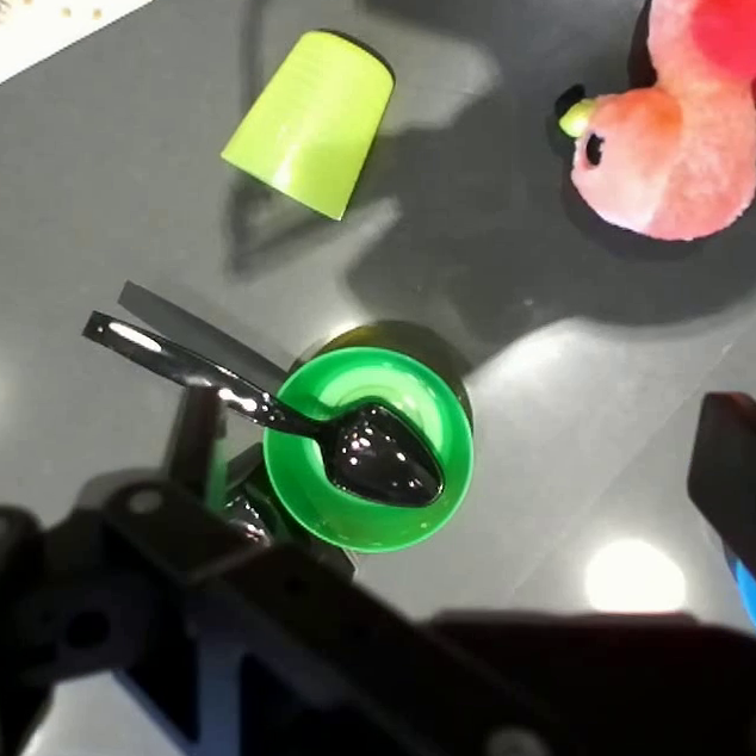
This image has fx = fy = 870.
The camera is separated from the black spoon by 52.1 centimetres.
Relative to the camera, the lime-green cup at (298, 146) sits at a depth of 45.5 centimetres.
The green bowl sits 53.1 centimetres from the camera.
The span of the lime-green cup at (298, 146) from edge to edge is 6.7 centimetres.
